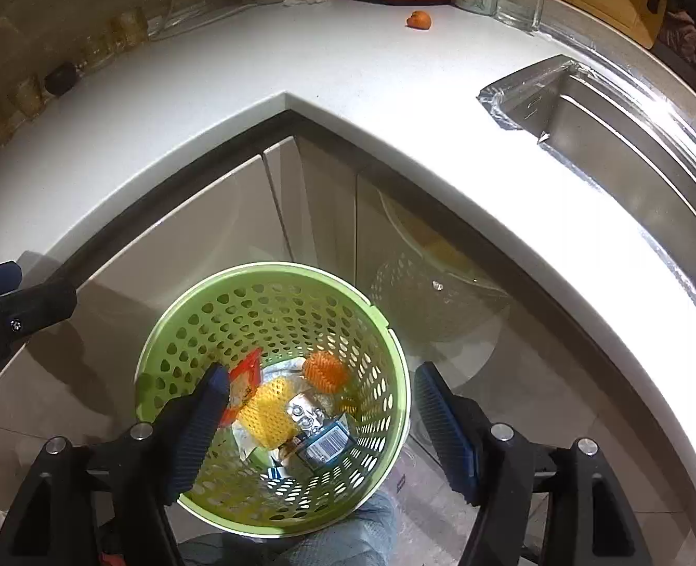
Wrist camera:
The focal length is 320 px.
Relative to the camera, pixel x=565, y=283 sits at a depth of 0.14 metres.
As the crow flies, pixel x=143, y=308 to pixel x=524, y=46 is 0.61 metres.
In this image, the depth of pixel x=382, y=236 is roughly 0.29 metres.
